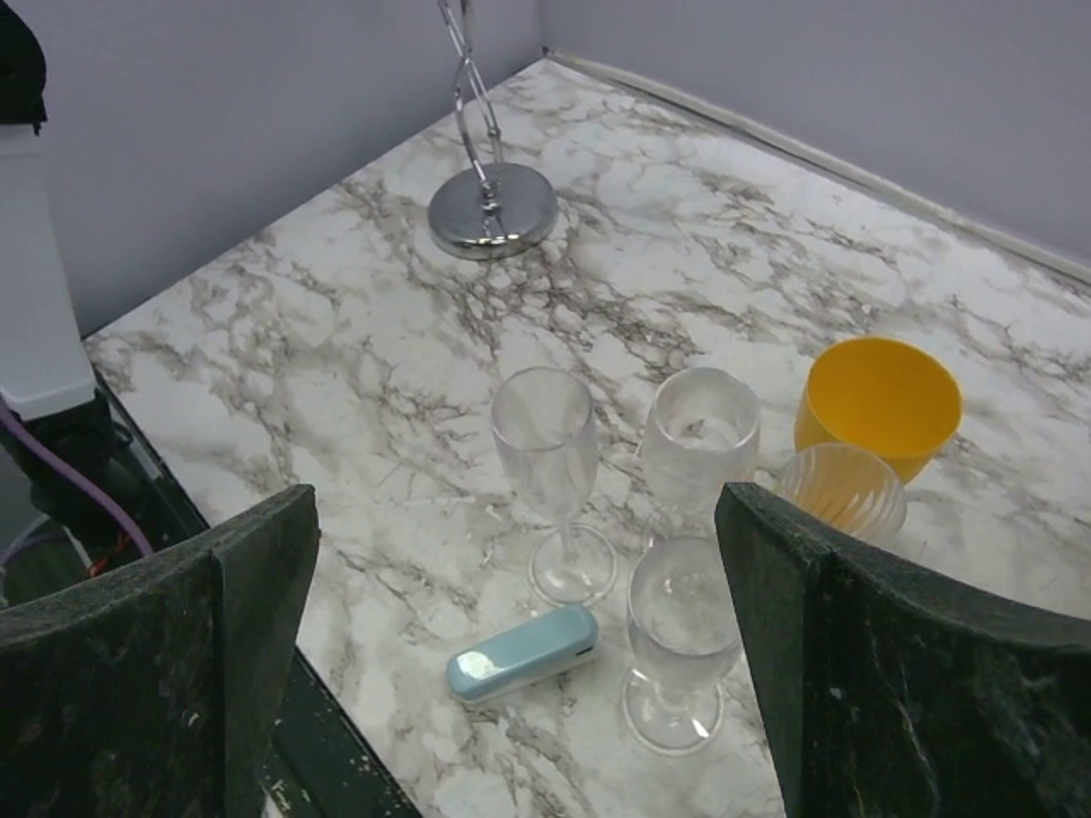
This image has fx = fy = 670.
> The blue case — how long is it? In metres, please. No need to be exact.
Roughly 0.10 m.
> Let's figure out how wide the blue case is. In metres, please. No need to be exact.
Roughly 0.04 m.
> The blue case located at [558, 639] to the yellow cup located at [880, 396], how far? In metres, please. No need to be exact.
Roughly 0.25 m.
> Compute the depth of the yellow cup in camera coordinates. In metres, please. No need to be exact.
Roughly 0.41 m.
